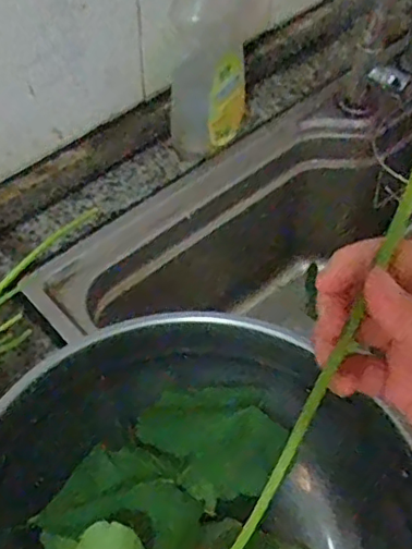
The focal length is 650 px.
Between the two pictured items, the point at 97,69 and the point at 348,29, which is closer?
the point at 97,69

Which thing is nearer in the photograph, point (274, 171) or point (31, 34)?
point (31, 34)

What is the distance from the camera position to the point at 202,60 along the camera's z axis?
0.729 meters

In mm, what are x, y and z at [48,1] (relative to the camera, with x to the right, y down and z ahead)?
(-147, -251, 615)

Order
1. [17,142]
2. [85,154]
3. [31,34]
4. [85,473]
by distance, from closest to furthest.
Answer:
[85,473], [31,34], [17,142], [85,154]

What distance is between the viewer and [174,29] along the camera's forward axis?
0.710 meters

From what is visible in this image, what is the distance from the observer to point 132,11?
0.697 meters

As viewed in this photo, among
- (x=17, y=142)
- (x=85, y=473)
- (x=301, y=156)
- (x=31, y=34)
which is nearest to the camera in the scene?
(x=85, y=473)

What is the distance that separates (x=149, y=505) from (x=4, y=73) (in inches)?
16.77

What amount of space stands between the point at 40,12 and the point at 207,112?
22.6 cm

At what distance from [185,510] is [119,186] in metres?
0.409

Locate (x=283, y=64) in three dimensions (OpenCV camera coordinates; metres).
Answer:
(0.104, -0.281, 0.905)

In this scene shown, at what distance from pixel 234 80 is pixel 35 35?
0.764ft

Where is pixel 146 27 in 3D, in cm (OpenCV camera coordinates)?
(-6.5, -26.4, 71.8)

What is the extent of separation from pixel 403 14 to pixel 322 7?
0.110 m

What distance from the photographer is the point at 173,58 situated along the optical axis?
0.738 m

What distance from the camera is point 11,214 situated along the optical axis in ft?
2.318

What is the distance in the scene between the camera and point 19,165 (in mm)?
711

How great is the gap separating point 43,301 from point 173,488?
0.250m

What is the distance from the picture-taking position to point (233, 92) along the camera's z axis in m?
0.765

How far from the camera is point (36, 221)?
2.380ft

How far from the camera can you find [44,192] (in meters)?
0.733

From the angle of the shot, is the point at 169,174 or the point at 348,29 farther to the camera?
the point at 348,29
